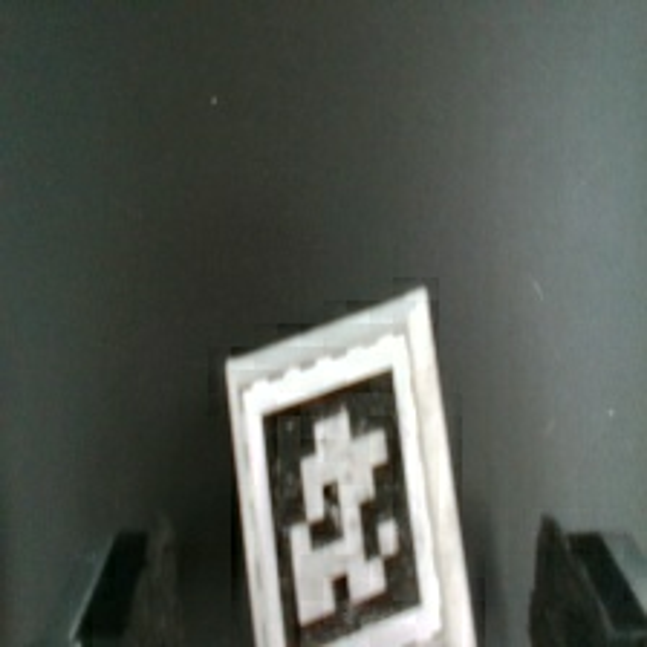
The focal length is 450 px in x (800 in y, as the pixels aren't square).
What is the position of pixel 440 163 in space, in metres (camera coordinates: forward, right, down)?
(0.104, 0.025, -0.020)

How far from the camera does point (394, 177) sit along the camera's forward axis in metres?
0.10

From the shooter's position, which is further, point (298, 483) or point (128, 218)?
point (128, 218)

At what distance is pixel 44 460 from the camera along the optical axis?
0.09 metres

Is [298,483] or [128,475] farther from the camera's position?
[128,475]

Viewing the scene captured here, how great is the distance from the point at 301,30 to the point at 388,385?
2.16 inches

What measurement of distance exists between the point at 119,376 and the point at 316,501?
0.161 feet

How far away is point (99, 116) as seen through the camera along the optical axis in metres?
0.10

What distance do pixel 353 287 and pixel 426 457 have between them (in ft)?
0.11

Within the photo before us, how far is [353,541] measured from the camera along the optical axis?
0.07m

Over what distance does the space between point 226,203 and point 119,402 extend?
0.105 ft

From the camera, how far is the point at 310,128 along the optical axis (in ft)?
0.33

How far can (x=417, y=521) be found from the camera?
2.77 inches

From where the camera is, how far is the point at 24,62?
0.320 ft

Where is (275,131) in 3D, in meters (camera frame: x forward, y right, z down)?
(0.101, -0.012, -0.023)

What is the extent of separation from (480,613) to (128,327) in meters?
0.08

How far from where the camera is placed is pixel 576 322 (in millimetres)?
104

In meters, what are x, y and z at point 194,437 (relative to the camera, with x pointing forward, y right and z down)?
(0.095, -0.028, 0.014)

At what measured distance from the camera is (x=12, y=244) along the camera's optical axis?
0.10 meters

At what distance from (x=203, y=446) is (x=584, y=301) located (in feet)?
0.28
